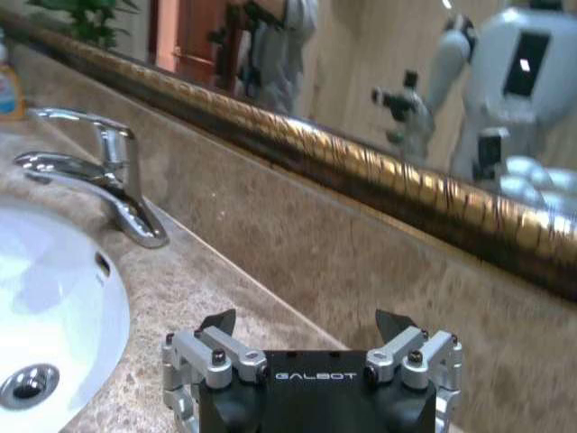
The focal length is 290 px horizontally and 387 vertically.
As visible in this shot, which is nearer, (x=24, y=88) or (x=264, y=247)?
(x=264, y=247)

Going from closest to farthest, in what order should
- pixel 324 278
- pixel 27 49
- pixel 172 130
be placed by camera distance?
pixel 324 278 → pixel 172 130 → pixel 27 49

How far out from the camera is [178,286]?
1.214 ft

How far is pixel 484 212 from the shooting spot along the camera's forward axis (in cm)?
24.7

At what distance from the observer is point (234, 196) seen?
414 mm

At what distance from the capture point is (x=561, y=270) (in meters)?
0.229

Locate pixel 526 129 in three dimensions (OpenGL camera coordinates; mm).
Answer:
(668, 198, -820)

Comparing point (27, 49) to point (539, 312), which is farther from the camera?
point (27, 49)

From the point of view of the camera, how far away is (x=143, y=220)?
432 mm

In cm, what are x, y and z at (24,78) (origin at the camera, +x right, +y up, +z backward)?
(-71.1, 29.1, -78.0)

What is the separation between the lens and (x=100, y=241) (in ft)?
1.402

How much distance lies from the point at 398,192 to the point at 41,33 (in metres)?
0.845

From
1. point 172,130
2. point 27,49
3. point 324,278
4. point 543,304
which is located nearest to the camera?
point 543,304

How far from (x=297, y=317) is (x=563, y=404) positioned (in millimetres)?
254

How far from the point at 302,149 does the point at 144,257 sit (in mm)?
246

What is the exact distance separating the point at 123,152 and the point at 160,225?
0.093 metres

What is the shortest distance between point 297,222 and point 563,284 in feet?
0.817

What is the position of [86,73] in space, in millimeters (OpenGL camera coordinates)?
(-425, 232, -603)

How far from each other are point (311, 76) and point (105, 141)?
1.194 metres

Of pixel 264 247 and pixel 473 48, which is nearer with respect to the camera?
pixel 264 247

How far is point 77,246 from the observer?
454mm

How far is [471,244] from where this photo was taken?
0.263 meters

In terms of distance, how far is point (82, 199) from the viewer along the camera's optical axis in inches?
19.22
